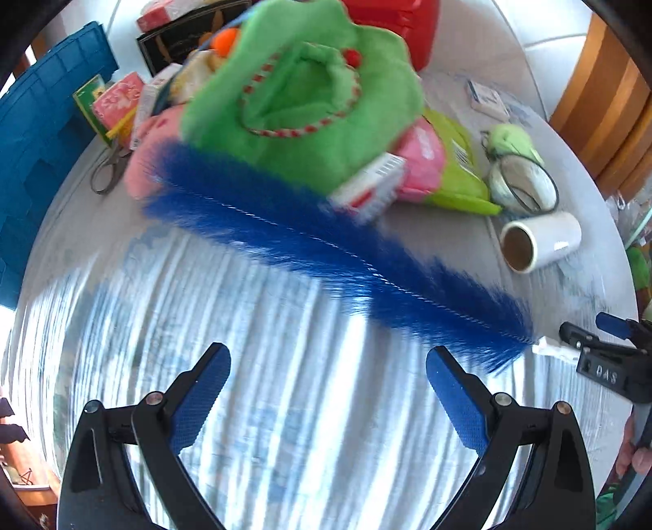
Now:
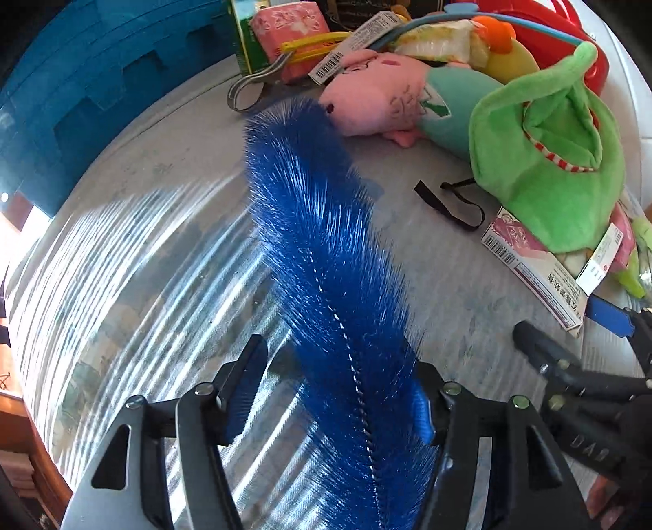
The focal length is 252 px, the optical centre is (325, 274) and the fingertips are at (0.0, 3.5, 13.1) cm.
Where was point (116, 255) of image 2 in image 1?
[57, 323]
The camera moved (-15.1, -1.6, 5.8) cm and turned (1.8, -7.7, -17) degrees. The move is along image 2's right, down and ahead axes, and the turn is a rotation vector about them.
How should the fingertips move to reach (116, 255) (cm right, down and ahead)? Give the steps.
Match in image 1: (57, 323)
Lens distortion: too large to triangulate
Depth ~ 18.0 cm
Right of the camera ~ -20.2 cm
Down from the camera ~ -1.8 cm
From the fingertips = (right, down, depth) - fingertips = (-20.2, -1.8, 18.0) - (0.0, 3.5, 13.1) = (-20.2, -5.3, 4.9) cm
Would closing now pinch that exact spot? no
